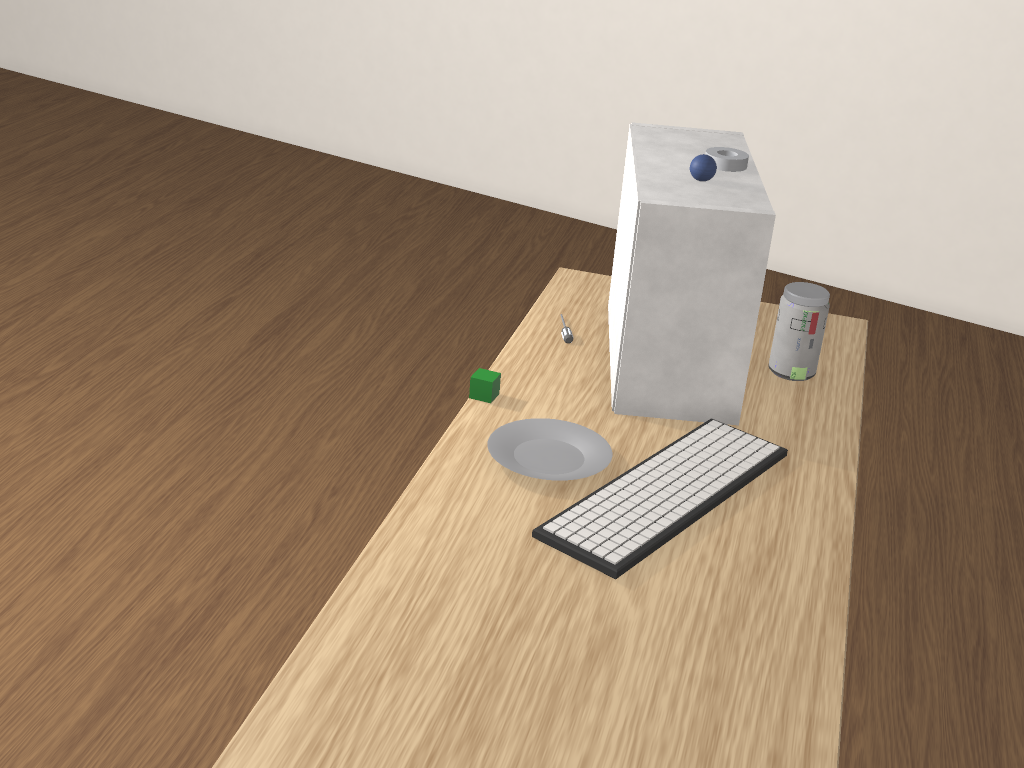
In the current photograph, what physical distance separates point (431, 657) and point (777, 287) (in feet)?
10.309

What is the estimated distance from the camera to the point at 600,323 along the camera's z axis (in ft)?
7.419

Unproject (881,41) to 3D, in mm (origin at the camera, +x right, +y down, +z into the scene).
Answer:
(1145, -1062, 4020)

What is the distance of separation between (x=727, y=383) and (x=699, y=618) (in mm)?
507

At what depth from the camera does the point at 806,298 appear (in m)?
2.046

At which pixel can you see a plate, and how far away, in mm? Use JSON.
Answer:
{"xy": [549, 449], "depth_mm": 1837}

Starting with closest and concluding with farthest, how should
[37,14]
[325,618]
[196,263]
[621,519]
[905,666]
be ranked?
[325,618], [621,519], [905,666], [196,263], [37,14]

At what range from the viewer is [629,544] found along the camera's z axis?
1.611 metres

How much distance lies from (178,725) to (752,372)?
1.155 meters

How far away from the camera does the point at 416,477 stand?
68.84 inches

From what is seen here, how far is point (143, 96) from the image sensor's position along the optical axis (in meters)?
5.701

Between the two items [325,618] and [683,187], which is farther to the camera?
[683,187]

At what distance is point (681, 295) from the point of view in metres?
1.868

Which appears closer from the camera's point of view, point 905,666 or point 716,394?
point 716,394

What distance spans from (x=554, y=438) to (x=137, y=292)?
2374mm

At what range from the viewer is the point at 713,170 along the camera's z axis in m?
1.904

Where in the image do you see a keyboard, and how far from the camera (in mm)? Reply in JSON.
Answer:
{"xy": [659, 497], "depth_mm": 1721}

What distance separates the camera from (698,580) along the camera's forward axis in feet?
5.190

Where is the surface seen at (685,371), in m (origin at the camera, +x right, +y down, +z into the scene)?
(0.257, -0.019, 1.921)
